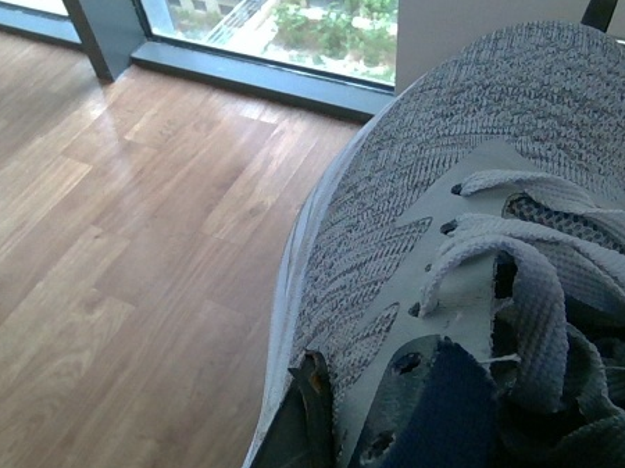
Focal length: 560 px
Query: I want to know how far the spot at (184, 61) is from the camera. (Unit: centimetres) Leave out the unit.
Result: 139.3
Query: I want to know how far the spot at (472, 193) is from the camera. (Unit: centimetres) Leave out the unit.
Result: 11.8
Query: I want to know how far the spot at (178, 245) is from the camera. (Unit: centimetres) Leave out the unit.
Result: 105.9
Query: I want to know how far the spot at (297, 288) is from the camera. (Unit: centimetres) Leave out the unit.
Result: 13.2
